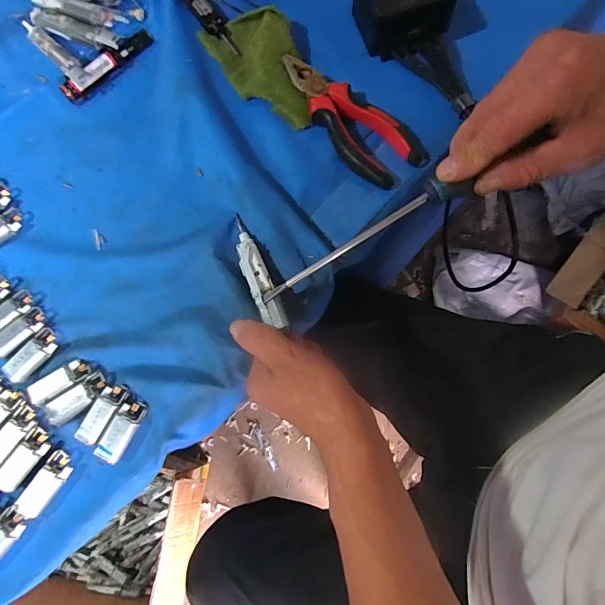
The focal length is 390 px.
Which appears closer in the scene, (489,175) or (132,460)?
(489,175)

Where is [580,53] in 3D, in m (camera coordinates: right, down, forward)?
(0.141, -0.127, 0.197)

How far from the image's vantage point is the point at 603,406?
1.081 feet

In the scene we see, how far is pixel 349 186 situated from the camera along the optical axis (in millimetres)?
349

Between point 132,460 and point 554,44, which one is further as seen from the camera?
point 132,460

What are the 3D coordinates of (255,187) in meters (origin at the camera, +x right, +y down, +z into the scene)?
(-0.041, -0.100, 0.337)

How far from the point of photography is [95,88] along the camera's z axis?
1.277ft

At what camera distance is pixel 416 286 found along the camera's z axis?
38.27 inches

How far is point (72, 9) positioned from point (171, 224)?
0.272m

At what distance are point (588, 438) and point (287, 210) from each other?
0.303 m

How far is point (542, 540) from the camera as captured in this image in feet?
0.920

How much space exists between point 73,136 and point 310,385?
0.340 m

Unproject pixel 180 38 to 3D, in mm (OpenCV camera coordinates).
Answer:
(-122, -266, 390)

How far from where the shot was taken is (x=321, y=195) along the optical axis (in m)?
0.347

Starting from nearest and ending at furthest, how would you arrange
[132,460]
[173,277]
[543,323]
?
[132,460]
[173,277]
[543,323]

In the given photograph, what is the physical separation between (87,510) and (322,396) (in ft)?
0.676

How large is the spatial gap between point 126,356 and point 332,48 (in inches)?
13.98

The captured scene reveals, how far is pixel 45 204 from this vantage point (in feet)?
1.191

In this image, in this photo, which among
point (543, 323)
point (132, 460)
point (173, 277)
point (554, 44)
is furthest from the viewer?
point (543, 323)

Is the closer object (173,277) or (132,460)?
(132,460)

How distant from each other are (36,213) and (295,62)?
0.279m

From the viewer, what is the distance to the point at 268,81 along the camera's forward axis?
1.189ft

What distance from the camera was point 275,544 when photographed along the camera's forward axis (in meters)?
0.431
